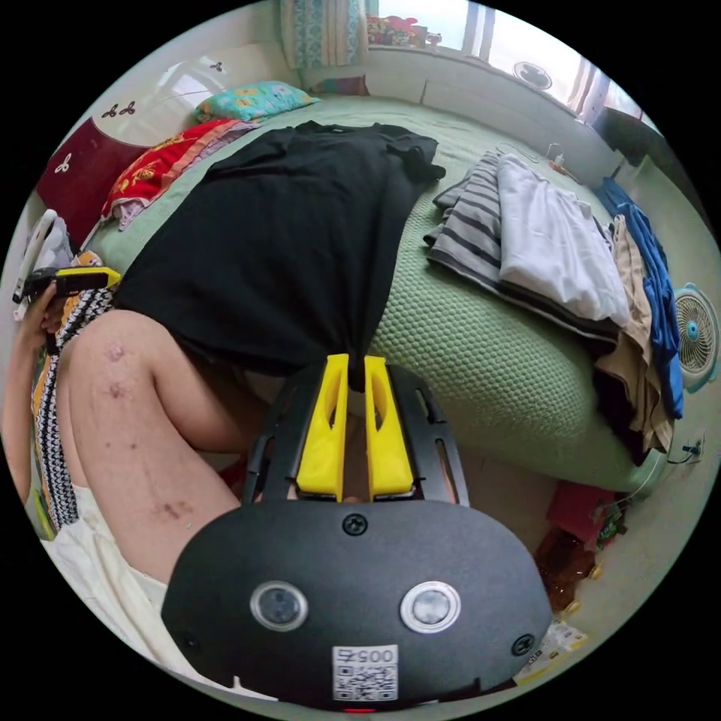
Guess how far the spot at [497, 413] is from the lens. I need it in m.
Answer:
0.171 m
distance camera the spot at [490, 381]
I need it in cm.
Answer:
16.7 cm
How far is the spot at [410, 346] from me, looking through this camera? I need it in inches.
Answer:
7.0 in
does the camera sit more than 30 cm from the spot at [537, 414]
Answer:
No
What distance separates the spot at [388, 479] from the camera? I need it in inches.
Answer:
2.4 in
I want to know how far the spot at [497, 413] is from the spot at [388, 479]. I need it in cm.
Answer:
16.2 cm
